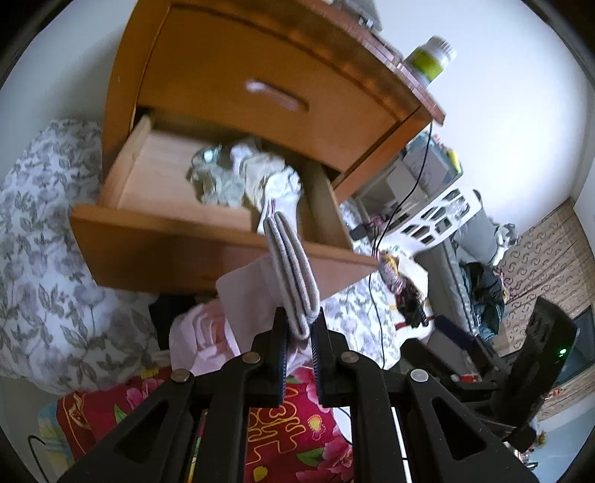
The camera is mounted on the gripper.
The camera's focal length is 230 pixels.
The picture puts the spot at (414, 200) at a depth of 765 millimetres.
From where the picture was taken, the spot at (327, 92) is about 253 millimetres away.
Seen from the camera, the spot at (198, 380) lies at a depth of 67 millimetres.
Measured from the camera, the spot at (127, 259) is 178 millimetres away.
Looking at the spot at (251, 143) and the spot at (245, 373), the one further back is the spot at (251, 143).
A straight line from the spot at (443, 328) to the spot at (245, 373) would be 232 millimetres long.
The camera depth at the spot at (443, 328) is 207 millimetres.
